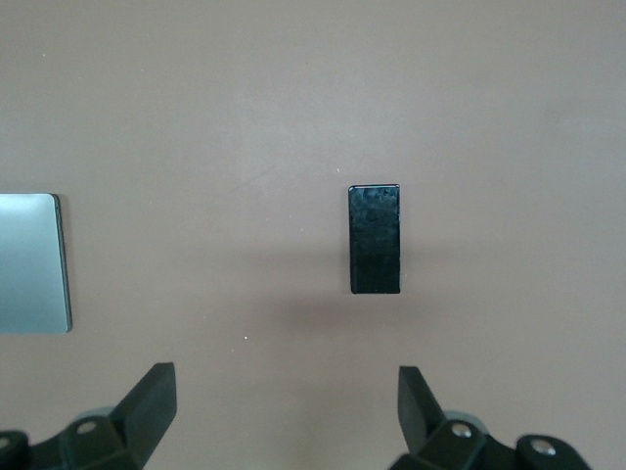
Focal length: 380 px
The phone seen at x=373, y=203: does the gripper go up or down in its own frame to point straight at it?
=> In the gripper's frame, pointing straight at the phone seen at x=373, y=203 requires the gripper to move up.
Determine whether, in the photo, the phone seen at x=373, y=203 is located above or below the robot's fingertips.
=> In the photo, the phone seen at x=373, y=203 is above the robot's fingertips.
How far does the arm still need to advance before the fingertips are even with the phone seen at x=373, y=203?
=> Along the tool axis, the phone seen at x=373, y=203 sits beyond the tool tip by 37.7 centimetres.
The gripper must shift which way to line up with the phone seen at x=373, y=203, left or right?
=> With respect to the fingers, the phone seen at x=373, y=203 is located on the right.
